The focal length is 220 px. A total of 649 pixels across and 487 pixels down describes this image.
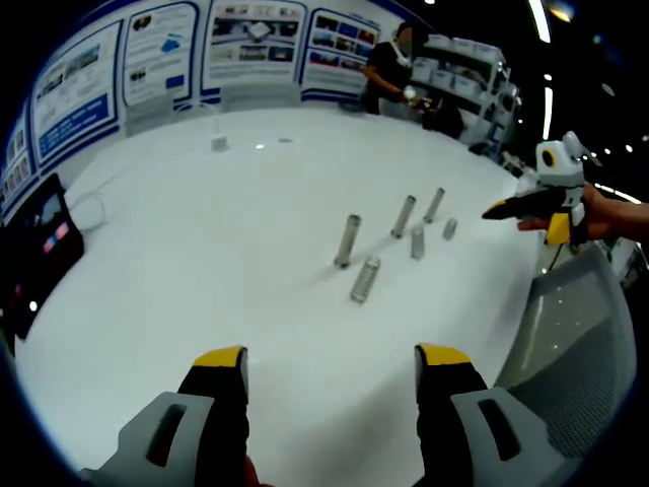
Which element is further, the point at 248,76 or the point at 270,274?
the point at 248,76

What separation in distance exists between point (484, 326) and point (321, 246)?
209 millimetres

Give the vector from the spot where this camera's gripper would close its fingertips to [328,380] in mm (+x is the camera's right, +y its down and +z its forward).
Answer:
(-3, 38, 20)

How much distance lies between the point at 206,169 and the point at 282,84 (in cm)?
85.6

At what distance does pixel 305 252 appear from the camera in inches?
8.87

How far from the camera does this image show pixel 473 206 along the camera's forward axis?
405 mm

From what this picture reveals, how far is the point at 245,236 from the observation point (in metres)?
0.23

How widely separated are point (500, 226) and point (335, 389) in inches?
18.78

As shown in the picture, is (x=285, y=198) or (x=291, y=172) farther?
(x=291, y=172)

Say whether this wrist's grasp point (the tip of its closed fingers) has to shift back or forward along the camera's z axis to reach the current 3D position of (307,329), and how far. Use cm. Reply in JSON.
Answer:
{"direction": "forward", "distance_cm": 4.9}

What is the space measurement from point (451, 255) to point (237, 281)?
26.5 cm

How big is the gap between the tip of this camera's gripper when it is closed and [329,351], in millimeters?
42

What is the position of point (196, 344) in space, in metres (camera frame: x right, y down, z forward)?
(-0.103, 0.075, 0.134)

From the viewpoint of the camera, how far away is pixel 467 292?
0.22 metres

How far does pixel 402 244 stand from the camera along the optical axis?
26.1cm

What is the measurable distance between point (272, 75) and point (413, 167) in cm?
197.9

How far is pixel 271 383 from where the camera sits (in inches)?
5.02

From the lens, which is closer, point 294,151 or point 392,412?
point 392,412

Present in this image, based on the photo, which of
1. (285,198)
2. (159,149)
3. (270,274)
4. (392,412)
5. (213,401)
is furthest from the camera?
(159,149)

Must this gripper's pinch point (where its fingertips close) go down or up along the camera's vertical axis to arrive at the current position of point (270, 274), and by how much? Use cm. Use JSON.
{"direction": "up", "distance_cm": 3.4}

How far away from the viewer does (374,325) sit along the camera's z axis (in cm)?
17.5

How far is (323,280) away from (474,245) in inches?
10.21

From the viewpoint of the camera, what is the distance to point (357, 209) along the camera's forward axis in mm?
300

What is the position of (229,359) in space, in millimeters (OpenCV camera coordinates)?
(-46, 52, 83)

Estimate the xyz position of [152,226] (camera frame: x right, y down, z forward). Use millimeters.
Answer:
(-230, -28, 213)

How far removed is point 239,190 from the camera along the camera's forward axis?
0.29 m

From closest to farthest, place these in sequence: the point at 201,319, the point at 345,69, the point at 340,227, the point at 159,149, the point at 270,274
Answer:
the point at 201,319, the point at 270,274, the point at 340,227, the point at 159,149, the point at 345,69
